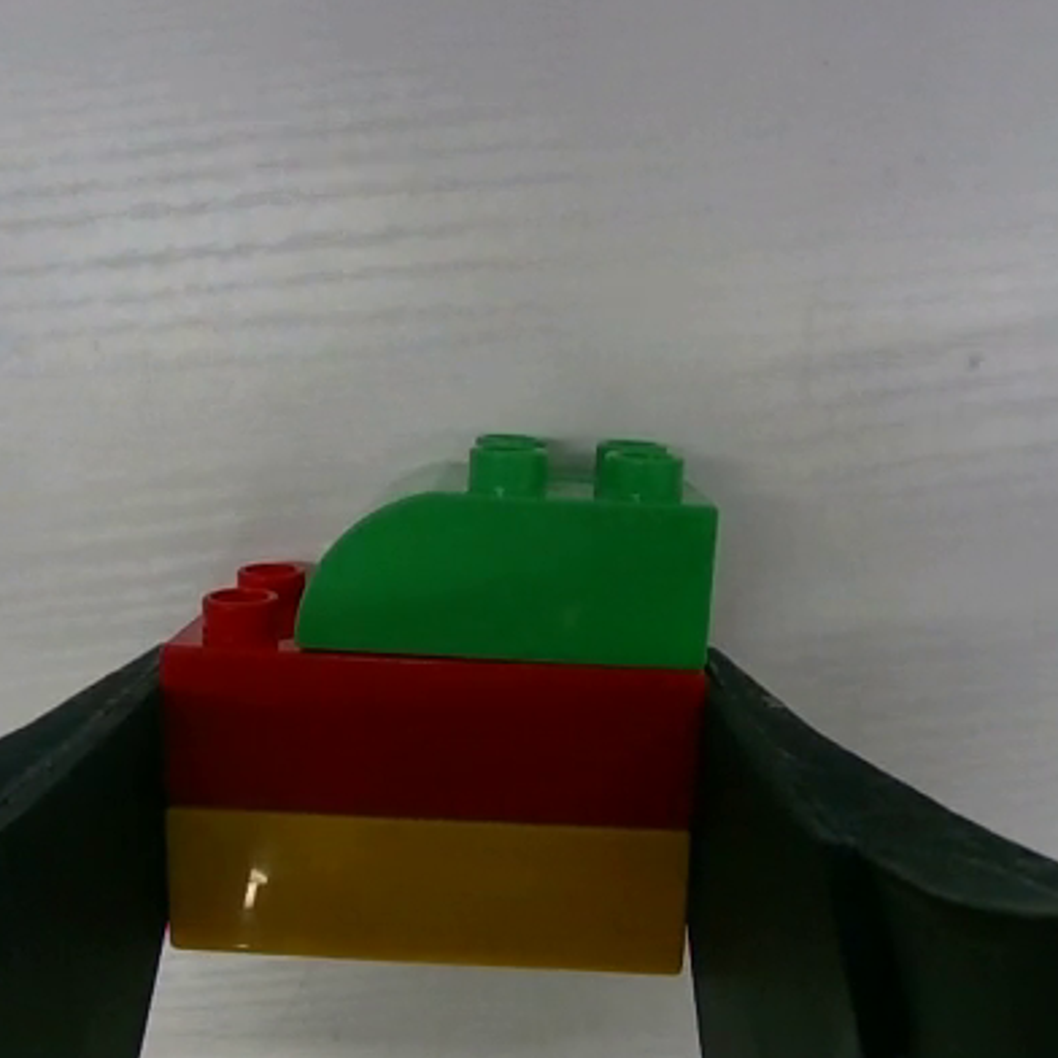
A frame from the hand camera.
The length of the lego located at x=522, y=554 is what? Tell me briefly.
around 1.6 inches

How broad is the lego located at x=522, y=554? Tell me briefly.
Probably around 1.0 inches.

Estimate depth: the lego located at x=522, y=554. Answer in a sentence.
The camera is 4.6 inches from the lego located at x=522, y=554.

